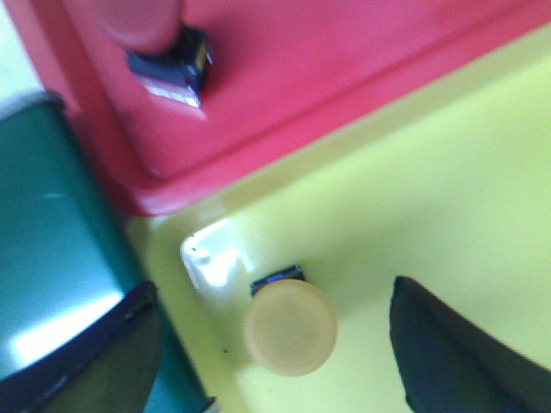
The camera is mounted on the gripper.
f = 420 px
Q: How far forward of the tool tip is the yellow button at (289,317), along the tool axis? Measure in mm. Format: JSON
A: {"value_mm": 47}
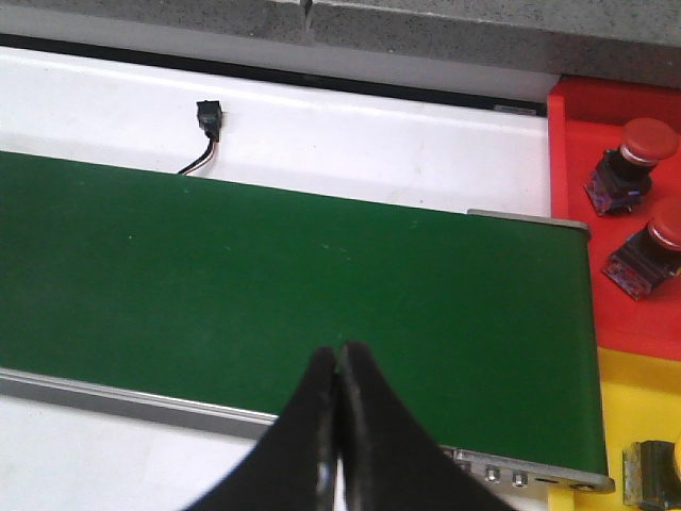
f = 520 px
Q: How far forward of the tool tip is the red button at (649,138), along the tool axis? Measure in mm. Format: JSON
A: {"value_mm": 268}
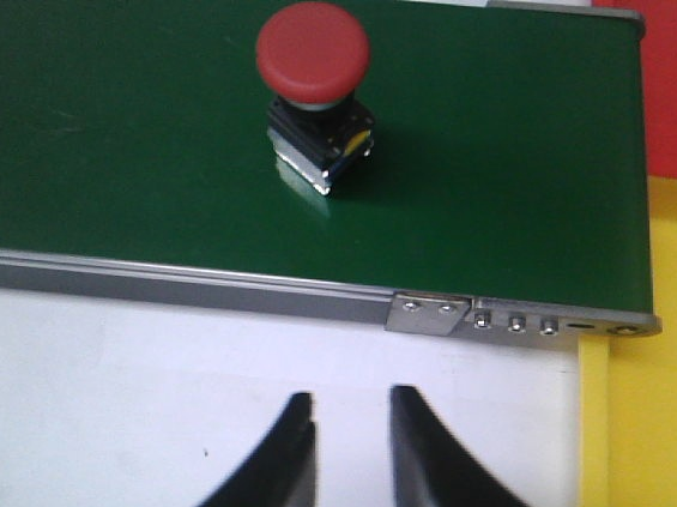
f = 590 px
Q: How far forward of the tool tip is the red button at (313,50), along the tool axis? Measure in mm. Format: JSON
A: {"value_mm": 105}
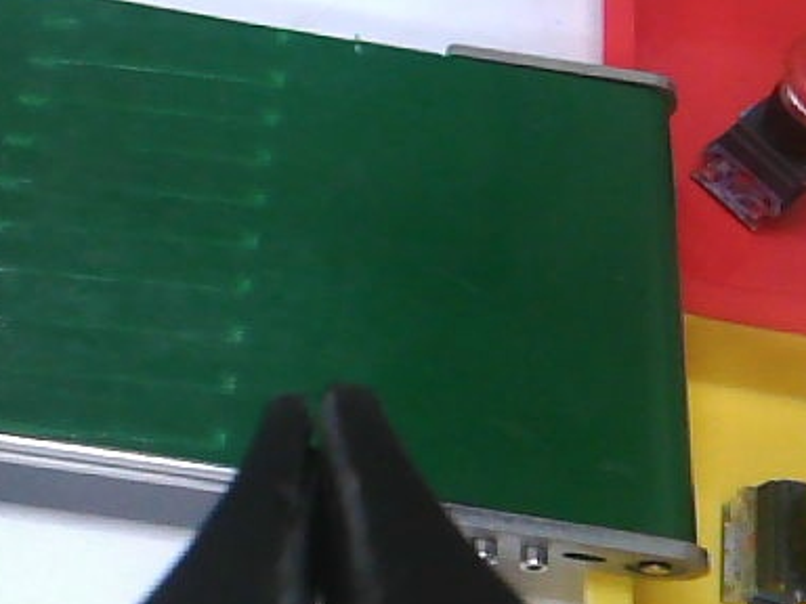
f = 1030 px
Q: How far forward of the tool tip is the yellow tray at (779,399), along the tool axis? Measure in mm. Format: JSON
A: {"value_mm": 222}
